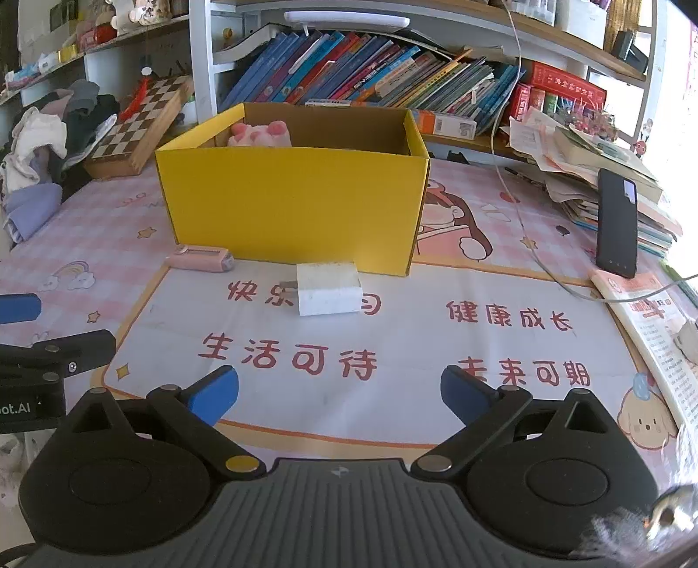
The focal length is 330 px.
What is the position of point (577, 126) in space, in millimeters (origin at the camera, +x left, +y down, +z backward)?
(-491, -339, -511)

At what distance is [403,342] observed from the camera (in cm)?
24.8

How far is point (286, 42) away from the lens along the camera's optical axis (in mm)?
529

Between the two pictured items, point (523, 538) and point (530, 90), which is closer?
point (523, 538)

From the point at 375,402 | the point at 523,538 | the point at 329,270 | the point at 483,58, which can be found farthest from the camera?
the point at 483,58

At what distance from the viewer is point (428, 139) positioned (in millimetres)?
570

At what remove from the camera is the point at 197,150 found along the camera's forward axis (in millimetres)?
235

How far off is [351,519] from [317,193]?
0.240 meters

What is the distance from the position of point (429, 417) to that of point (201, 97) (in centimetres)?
66.8

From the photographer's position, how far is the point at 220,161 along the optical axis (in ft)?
0.790

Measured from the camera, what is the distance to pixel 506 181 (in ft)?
1.725

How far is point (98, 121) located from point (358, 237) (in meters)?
0.688

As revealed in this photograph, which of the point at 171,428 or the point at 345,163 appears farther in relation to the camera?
the point at 345,163

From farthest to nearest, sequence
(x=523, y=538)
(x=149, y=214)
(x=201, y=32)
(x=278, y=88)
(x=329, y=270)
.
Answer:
1. (x=278, y=88)
2. (x=201, y=32)
3. (x=149, y=214)
4. (x=329, y=270)
5. (x=523, y=538)

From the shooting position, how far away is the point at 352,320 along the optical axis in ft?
0.859

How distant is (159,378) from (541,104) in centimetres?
84.9

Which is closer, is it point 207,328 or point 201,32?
point 207,328

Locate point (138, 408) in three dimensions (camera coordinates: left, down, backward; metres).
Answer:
(0.057, 0.034, -0.070)

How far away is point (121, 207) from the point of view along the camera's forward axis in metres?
0.395

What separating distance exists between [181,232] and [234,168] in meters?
0.099

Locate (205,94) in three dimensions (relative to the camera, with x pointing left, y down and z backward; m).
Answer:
(0.283, -0.380, -0.528)

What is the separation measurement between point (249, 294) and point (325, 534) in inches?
9.99

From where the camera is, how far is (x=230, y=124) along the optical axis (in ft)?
1.210
